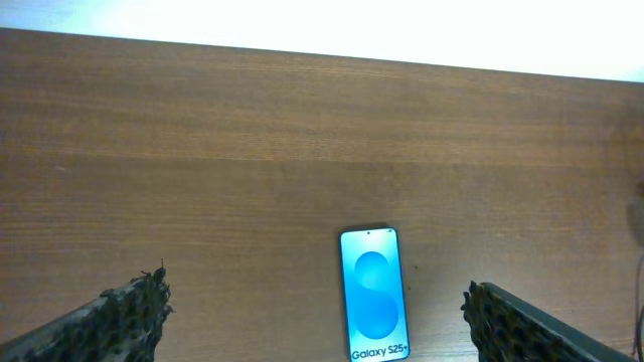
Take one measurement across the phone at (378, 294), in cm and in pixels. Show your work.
Actual span ≈ 7.3 cm
Edge pixels: (344, 298), (402, 292)
Apparent span = √((402 − 344)² + (298 − 292)²) = 58 px
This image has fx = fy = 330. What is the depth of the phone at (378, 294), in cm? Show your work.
Distance = focal length × actual span ÷ apparent span = 330 × 7.3 ÷ 58 = 41.5 cm
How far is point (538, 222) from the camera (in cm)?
46.8
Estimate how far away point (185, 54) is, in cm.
40.9
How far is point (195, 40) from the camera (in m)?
0.409
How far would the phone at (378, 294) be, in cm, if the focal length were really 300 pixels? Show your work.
Distance = focal length × actual span ÷ apparent span = 300 × 7.3 ÷ 58 = 37.8 cm
